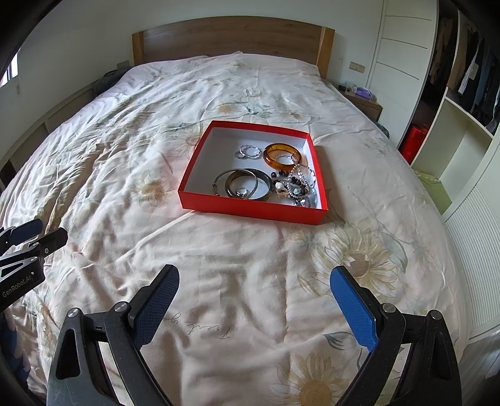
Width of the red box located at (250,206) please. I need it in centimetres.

21.4 centimetres.

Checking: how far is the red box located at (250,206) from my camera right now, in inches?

9.8 inches.

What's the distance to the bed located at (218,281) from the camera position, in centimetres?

20.6 centimetres.

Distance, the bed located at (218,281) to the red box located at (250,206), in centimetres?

10.2 centimetres.

